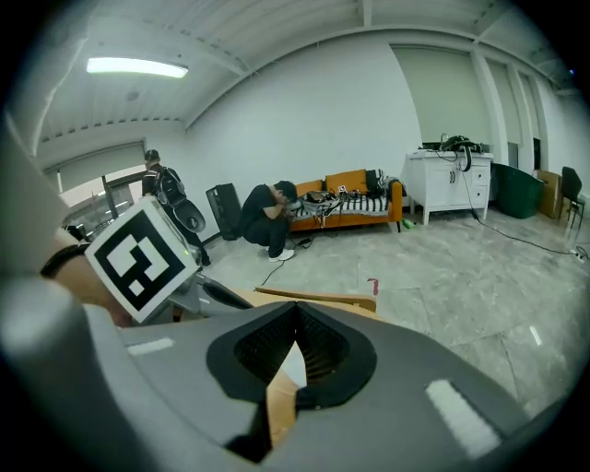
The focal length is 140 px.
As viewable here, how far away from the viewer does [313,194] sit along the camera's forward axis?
165.0 cm

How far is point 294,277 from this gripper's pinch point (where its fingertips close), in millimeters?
1054

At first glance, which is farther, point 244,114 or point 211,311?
point 244,114

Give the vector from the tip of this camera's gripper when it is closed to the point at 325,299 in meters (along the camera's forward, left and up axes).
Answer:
(0.232, -0.079, -0.117)

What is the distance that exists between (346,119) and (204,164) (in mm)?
2754

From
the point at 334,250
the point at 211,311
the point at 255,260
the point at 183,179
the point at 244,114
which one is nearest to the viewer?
the point at 211,311

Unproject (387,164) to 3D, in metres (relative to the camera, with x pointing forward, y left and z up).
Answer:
(1.501, -1.152, 0.894)

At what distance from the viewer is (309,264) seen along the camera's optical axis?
4.066 feet

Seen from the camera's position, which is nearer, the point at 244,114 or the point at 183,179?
the point at 244,114

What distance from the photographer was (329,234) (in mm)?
1661

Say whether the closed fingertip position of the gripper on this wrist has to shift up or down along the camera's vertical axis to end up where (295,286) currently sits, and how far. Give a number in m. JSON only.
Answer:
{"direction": "down", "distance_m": 0.347}

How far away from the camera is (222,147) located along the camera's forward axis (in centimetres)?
211.3

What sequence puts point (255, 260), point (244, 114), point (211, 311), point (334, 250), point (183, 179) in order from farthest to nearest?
1. point (183, 179)
2. point (244, 114)
3. point (255, 260)
4. point (334, 250)
5. point (211, 311)

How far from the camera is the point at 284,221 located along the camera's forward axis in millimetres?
1433

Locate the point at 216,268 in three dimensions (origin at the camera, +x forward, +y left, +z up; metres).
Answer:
(1.605, 1.048, -0.446)

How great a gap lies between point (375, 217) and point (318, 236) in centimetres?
70.2

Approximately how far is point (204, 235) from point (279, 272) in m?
2.40

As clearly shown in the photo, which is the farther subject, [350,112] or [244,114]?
[244,114]

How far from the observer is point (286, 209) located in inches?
60.93

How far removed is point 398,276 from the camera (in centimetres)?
81.2

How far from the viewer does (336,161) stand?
5.617 feet

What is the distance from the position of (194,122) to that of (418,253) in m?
4.18

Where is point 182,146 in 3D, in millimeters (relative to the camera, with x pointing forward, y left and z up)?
(2137, 2424, 1853)

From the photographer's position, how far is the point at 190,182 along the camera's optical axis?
238.9cm

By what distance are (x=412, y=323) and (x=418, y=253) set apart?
2.162 feet

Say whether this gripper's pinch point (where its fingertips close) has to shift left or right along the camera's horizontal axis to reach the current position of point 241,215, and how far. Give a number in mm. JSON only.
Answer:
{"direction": "left", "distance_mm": 586}

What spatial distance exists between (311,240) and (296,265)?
49.0 cm
